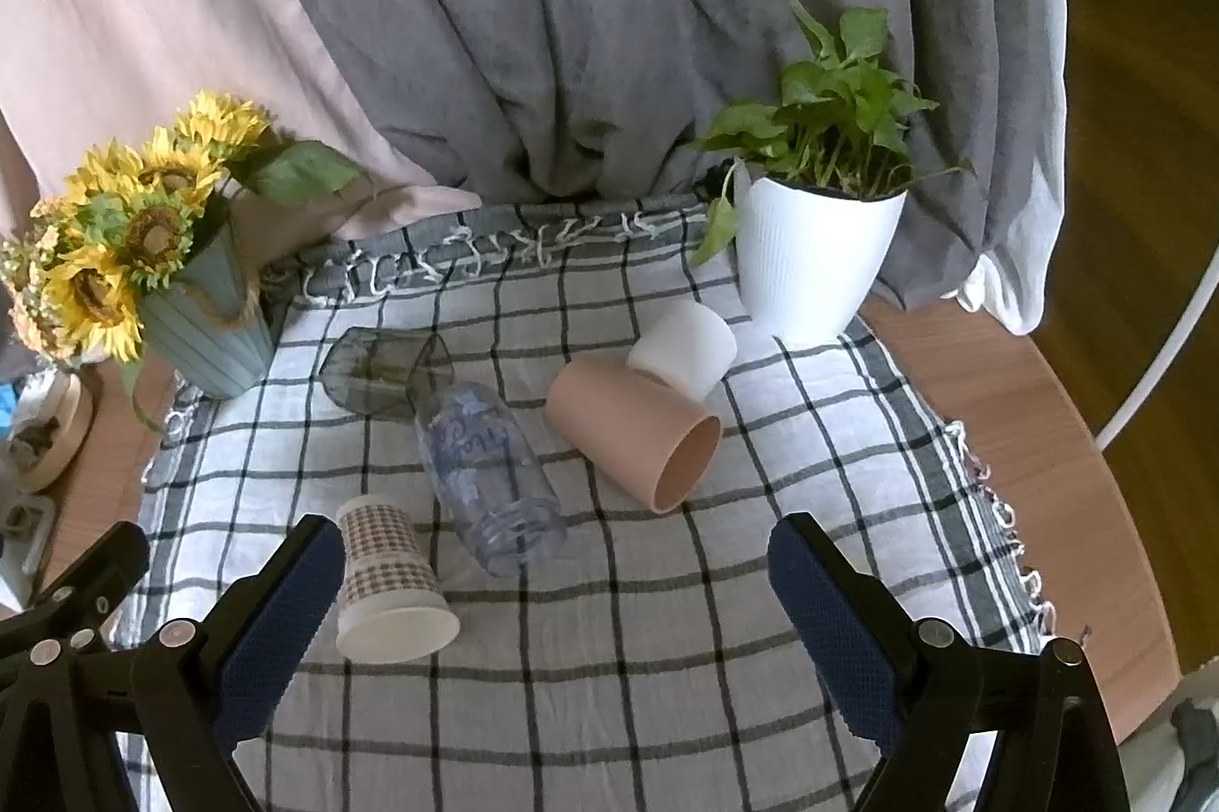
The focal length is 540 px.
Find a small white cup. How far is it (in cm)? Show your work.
Pixel: (686, 351)
Endpoints: (651, 325), (723, 376)
Size in the image = √((723 - 651)² + (376 - 325)²) = 88 px
True size ≈ 7.1 cm
Distance = focal length · true size / size in the image = 540 · 7.1 / 88 = 43.6 cm
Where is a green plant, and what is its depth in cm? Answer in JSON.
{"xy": [833, 137], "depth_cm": 37.4}
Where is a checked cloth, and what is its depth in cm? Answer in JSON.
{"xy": [627, 728], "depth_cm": 27.6}
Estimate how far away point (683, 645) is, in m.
0.308
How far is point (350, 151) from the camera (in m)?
0.544
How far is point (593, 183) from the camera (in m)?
0.582
